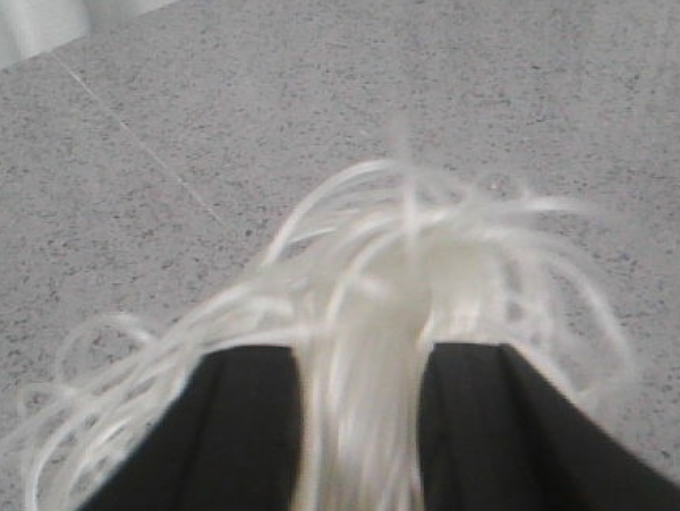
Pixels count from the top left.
* **camera depth of the vermicelli at (366, 408) (mm):** 160
* **distance from camera to pixel (476, 34) (mm):** 463
* **viewer distance to pixel (287, 105) (mm):** 423
* **distance camera to pixel (584, 492) (mm):** 77
* **closest to lens, pixel (562, 18) or pixel (8, 155):** pixel (8, 155)
* **pixel (309, 38) depth value (mm):** 469
* **straight-line distance the vermicelli at (366, 408) to pixel (309, 38) (mm):** 351
